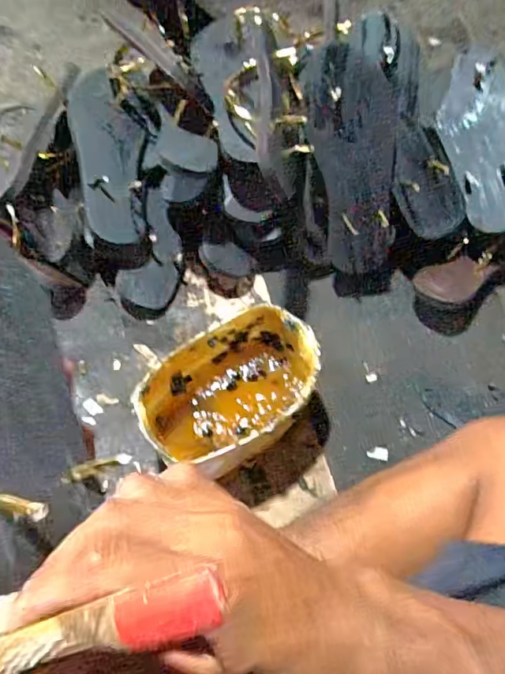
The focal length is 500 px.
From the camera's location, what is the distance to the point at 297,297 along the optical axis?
0.68 metres

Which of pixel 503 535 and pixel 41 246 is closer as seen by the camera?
pixel 503 535

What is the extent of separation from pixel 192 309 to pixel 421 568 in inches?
16.15

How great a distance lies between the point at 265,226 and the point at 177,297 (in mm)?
150

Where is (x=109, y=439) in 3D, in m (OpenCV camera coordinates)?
(-0.173, 0.124, 0.603)

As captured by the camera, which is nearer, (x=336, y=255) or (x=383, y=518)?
(x=383, y=518)

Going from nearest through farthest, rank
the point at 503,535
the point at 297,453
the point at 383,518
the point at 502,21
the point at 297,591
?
the point at 297,591 < the point at 503,535 < the point at 383,518 < the point at 297,453 < the point at 502,21

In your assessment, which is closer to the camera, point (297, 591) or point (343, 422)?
point (297, 591)

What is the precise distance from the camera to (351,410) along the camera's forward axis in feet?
2.04

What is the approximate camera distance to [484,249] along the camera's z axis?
25.20 inches

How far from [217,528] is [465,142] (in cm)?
60.3

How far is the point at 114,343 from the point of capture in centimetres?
65.3

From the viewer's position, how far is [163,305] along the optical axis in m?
0.65

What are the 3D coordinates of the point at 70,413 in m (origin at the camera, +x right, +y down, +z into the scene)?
(-0.102, 0.043, 0.280)

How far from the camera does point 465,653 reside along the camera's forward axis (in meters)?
0.22

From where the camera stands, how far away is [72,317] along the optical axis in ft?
2.13

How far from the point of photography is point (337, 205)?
630 mm

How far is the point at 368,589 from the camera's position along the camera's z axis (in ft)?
0.76

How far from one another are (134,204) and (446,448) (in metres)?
0.45

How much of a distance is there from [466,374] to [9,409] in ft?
1.79

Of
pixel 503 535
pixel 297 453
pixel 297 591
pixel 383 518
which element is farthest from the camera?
pixel 297 453

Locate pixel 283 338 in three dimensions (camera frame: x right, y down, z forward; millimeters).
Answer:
(38, 2, 605)

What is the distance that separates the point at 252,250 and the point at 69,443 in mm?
452
